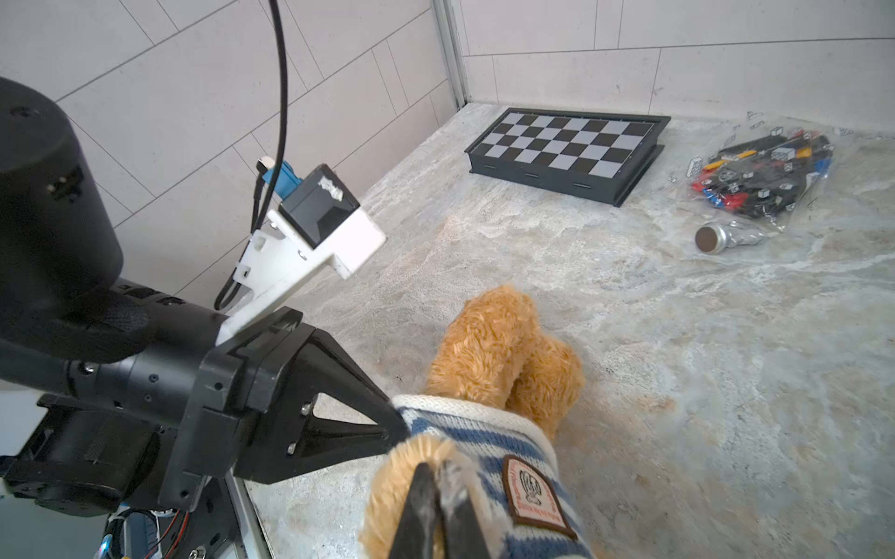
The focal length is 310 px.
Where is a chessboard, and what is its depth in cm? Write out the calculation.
Location: (579, 154)
Opposite edges: (466, 151), (652, 161)
Size in pixels = sqrt((652 - 466)^2 + (161 - 151)^2) = 186 px
Real size ≈ 26.1 cm
Depth = focal length * real size / size in pixels = 310 * 26.1 / 186 = 43.5 cm
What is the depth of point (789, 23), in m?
0.354
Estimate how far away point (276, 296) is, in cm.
14.8
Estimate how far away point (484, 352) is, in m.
0.196
